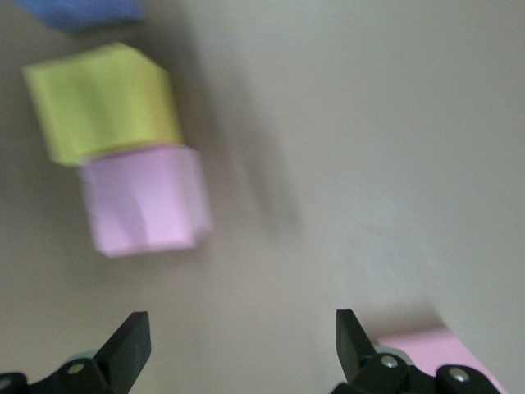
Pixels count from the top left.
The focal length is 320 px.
To bring the light purple block near (144, 194) into the middle of the view after focusing on the pink block near (432, 349), should I tell the operator to pan right or left? Format: JSON
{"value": "left"}
In top-left-origin pixel coordinates, is the y of the light purple block near (144, 194) minus the y of the pink block near (432, 349) positive or negative? Format: JSON
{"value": "negative"}
In the picture, if the light purple block near (144, 194) slid a little to the left, would the sideways gap between the light purple block near (144, 194) and the pink block near (432, 349) widen? Format: JSON
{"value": "yes"}
